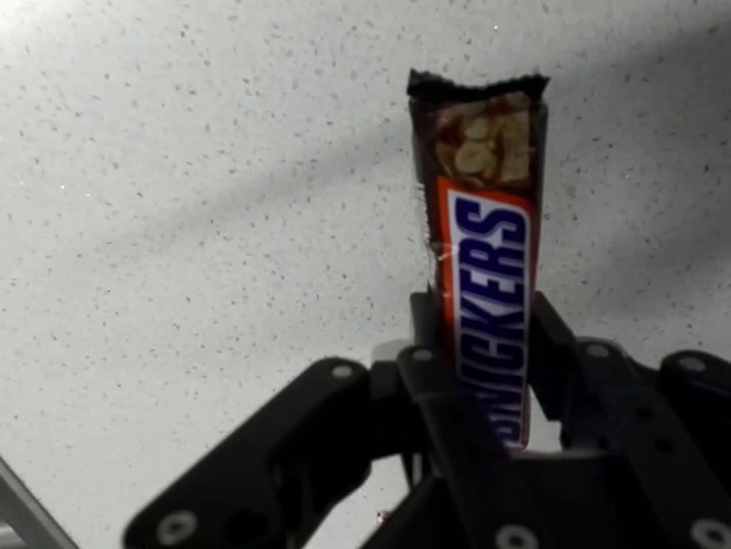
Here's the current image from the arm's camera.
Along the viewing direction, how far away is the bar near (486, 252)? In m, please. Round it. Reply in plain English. Roughly 0.13 m from the viewpoint.
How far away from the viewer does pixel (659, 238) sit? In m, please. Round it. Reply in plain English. Somewhere near 0.24 m.
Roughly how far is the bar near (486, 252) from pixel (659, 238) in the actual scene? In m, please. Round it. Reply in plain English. ~0.15 m
